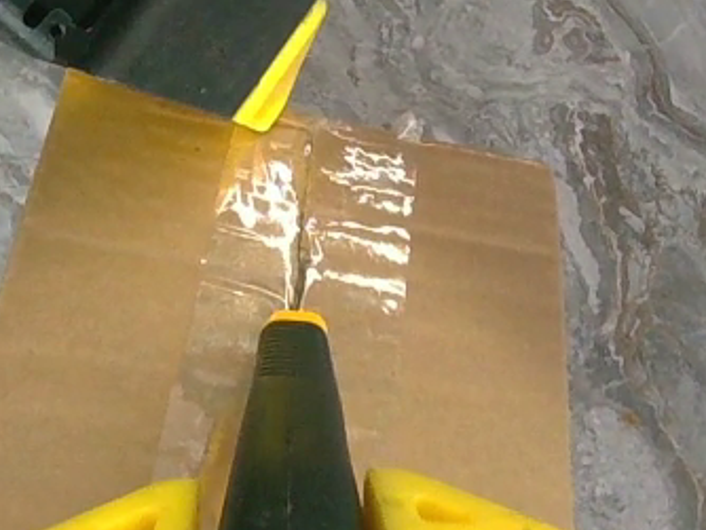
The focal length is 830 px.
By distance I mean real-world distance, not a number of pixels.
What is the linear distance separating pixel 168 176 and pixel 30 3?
6.3 cm

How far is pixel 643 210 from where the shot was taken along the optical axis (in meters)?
0.43

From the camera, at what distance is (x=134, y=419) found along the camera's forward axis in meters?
0.17

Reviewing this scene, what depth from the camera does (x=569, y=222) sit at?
41.8 cm

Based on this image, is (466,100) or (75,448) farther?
(466,100)

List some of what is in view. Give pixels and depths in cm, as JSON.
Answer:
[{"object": "knife", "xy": [292, 433], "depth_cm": 9.1}, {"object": "box", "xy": [91, 341], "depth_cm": 17.4}, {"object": "shiny tape", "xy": [324, 201], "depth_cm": 20.1}]

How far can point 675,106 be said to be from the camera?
46.5cm

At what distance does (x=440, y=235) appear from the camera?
0.20 meters

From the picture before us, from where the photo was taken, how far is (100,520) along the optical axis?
0.08 meters

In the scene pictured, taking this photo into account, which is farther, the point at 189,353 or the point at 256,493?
the point at 189,353

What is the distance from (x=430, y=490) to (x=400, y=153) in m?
0.14

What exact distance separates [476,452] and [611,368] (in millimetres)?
228

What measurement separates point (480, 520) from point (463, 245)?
0.423 ft

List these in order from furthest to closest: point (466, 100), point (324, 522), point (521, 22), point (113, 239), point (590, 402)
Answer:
point (521, 22) > point (466, 100) > point (590, 402) > point (113, 239) > point (324, 522)

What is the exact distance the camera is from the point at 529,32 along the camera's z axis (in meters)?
0.46

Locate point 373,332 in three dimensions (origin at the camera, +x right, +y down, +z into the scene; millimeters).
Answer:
(4, 15, 188)

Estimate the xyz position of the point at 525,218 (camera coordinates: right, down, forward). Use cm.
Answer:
(4.3, -1.2, 21.1)

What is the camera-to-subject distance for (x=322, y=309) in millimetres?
187
